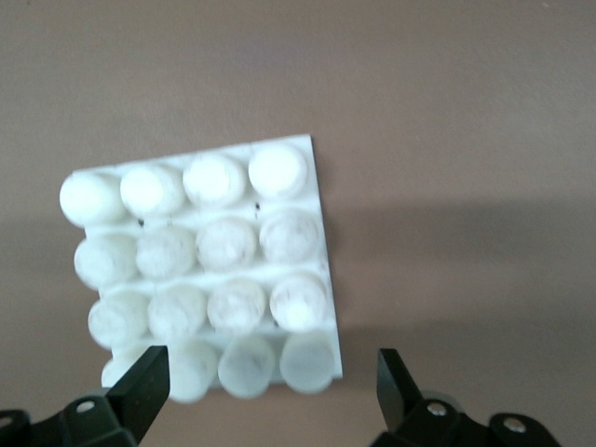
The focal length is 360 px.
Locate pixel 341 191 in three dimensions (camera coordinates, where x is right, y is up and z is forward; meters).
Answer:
(0.021, 0.017, 0.184)

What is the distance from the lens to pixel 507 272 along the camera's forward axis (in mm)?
181

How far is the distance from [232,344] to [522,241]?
15.7cm

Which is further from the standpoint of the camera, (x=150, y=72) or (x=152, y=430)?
(x=152, y=430)

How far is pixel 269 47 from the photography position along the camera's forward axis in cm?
17.6

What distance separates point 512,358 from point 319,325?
0.102 m

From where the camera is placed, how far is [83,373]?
0.210 m

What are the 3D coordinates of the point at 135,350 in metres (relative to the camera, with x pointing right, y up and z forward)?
(-0.089, -0.068, 0.193)

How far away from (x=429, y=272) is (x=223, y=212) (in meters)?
0.110

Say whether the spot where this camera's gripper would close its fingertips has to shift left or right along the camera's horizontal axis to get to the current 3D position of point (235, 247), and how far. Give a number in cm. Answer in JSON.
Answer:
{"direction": "left", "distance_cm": 2.1}

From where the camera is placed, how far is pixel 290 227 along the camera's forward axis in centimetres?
17.1

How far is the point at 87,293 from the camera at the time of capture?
204 mm

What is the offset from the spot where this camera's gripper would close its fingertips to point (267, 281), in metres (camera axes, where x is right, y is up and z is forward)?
(-0.006, 0.030, 0.026)

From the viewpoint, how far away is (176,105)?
185 millimetres

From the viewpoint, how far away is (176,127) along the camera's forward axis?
18.6 centimetres

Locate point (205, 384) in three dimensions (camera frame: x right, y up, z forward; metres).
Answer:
(-0.049, -0.081, 0.183)

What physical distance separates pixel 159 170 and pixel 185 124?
3.0 cm

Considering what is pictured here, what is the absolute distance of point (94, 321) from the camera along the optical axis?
18.2 cm

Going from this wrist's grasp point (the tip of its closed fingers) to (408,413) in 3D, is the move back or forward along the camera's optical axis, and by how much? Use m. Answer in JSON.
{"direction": "back", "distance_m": 0.056}

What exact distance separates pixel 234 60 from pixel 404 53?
3.27 inches

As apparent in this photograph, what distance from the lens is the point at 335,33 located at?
0.173 meters

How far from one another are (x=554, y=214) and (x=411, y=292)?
0.261ft

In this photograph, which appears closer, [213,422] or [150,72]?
[150,72]

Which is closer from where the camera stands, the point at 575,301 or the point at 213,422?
the point at 575,301

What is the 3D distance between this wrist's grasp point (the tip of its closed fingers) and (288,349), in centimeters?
2.0
